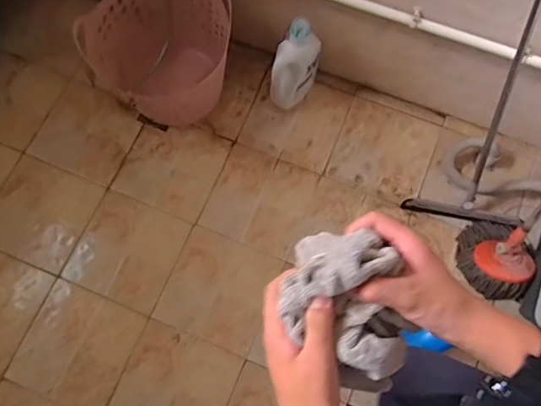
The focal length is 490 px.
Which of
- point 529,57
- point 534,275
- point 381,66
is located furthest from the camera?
point 381,66

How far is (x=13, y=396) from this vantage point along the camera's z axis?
130.0 cm

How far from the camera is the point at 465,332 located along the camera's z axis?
40.3 cm

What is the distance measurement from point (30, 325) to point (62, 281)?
5.68 inches

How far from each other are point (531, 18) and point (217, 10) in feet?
2.676

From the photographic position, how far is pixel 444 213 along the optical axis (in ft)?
4.869

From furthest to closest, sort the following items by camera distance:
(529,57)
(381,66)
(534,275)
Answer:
1. (381,66)
2. (534,275)
3. (529,57)

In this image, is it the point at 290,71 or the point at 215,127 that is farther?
the point at 215,127

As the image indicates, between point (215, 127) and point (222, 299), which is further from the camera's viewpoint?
point (215, 127)

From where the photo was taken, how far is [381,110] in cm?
160.7

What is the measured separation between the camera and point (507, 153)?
1.578m

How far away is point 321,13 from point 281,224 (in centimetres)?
62.1

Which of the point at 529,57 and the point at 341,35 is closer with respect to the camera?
the point at 529,57

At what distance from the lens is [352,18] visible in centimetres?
138.4

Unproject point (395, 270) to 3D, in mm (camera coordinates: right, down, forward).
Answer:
(106, 57, 416)

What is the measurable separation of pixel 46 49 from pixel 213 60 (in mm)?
594

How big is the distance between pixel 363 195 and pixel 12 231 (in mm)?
1063

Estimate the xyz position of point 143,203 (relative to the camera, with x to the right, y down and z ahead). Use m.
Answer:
(-0.383, 0.001, 1.473)

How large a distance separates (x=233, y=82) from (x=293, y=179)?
15.19 inches

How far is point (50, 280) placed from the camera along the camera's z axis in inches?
55.72

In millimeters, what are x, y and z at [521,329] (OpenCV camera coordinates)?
(200, 101, 395)

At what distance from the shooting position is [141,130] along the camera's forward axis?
5.123ft

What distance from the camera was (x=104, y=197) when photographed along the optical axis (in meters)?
1.494
